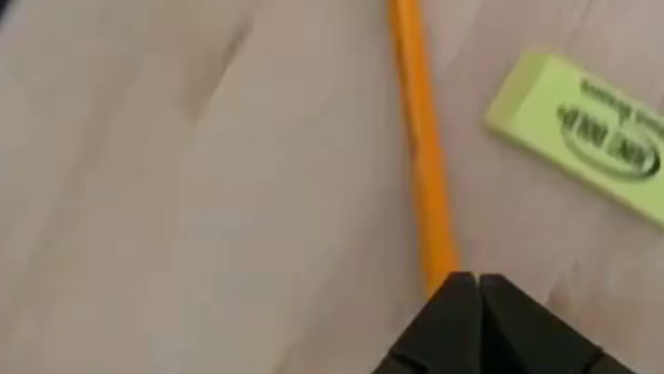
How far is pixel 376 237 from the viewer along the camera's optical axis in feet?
0.47

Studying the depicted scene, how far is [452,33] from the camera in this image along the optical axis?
143mm

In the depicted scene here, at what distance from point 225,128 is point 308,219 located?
0.03m

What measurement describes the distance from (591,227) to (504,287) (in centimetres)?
4.9

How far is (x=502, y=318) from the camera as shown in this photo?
0.274 feet

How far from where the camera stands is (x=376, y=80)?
0.477ft

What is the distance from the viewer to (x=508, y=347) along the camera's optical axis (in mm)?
77

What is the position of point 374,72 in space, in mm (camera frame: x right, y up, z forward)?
(10, 26, 146)

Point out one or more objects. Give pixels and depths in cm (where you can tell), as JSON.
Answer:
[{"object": "shaft", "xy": [442, 268]}, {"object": "yellow eraser", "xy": [603, 138], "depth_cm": 13.1}]

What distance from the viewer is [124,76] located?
0.518 ft

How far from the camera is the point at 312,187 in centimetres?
14.7

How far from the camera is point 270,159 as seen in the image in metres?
0.15

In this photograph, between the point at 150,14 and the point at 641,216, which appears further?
the point at 150,14

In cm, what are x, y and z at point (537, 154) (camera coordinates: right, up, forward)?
(4.6, 0.7, 13.7)

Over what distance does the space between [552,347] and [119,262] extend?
11.1cm

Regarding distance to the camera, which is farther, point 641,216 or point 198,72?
point 198,72
